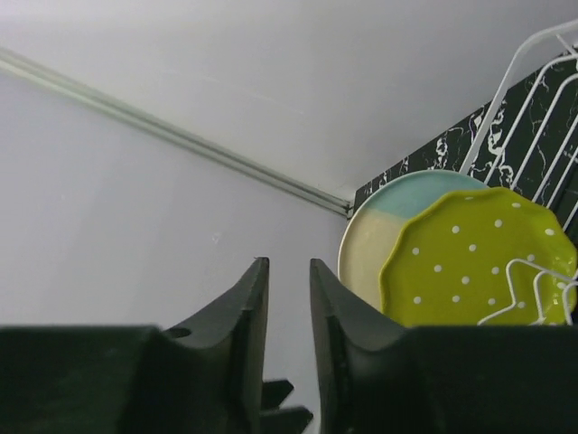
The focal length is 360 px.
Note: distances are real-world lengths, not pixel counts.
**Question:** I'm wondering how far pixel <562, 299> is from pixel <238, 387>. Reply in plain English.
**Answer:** I'd say 382 mm.

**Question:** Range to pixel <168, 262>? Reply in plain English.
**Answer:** Somewhere near 710 mm.

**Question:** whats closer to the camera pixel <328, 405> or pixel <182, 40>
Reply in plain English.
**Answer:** Pixel <328, 405> is closer.

